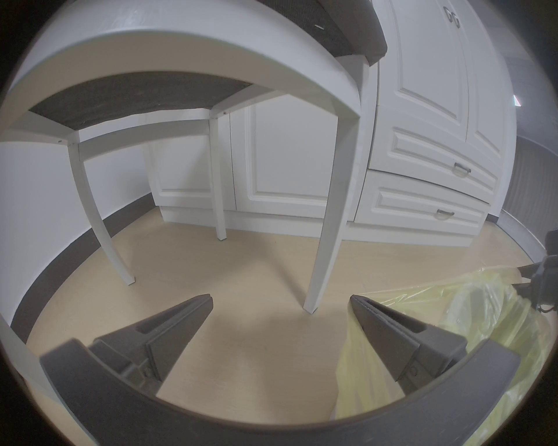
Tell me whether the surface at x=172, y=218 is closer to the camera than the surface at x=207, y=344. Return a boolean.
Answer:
false
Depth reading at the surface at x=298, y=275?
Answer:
roughly 385 millimeters
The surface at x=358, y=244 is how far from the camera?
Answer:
roughly 504 millimeters
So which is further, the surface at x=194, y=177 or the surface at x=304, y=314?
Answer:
the surface at x=194, y=177
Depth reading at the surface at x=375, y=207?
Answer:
roughly 439 millimeters
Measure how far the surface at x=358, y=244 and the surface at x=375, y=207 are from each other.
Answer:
roughly 149 millimeters
